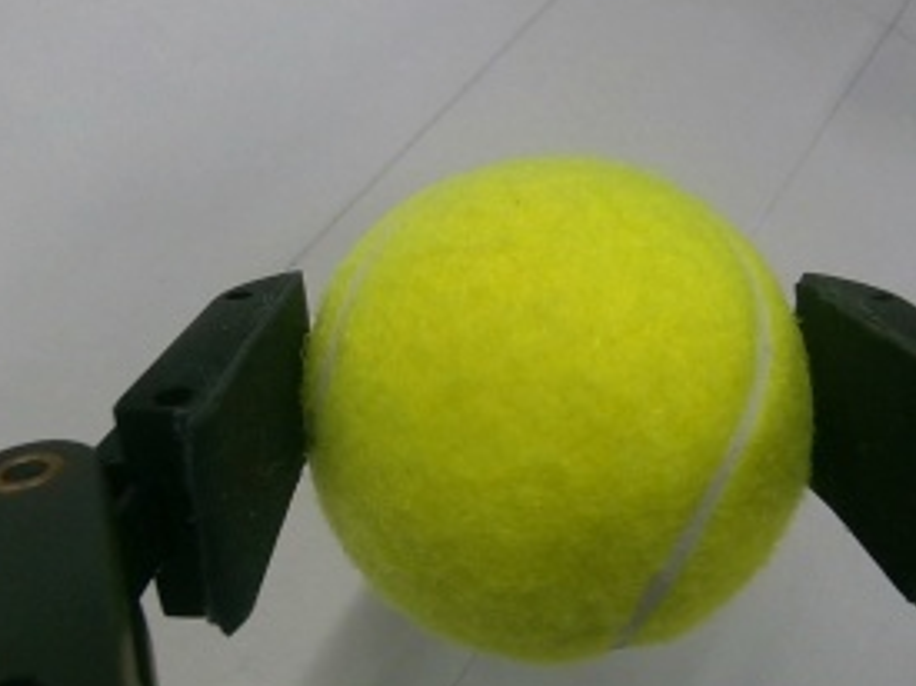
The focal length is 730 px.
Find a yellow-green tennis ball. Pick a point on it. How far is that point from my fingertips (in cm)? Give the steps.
Where the fingertips would meet: at (534, 355), depth ≈ 10.8 cm
Yellow-green tennis ball: at (557, 394), depth ≈ 8.3 cm
Forward = object depth − fingertip depth = 8.3 − 10.8 = -2.5 cm
Right of the fingertips ≈ 0.2 cm
Down from the fingertips ≈ 0.6 cm
Distance = √(forward² + right² + down²) = √((-2.5)² + 0.2² + 0.6²) = 2.6 cm
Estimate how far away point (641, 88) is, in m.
0.22
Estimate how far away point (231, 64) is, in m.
0.20
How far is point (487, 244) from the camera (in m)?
0.09
